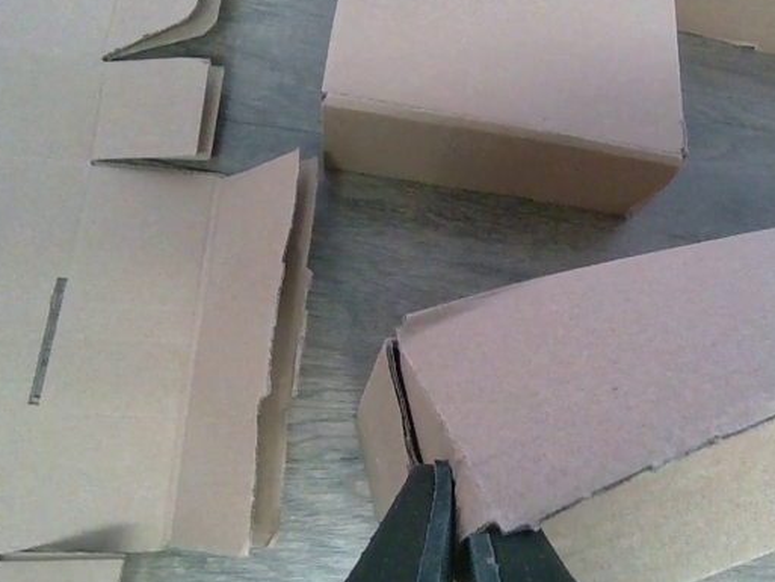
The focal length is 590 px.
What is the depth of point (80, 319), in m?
0.274
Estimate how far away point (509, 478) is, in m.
0.084
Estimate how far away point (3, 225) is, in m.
0.279
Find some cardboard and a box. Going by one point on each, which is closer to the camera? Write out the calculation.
Cardboard: at (503, 52), depth ~ 29.6 cm
Box: at (688, 408), depth ~ 9.9 cm
Depths: 9.9 < 29.6
Answer: box
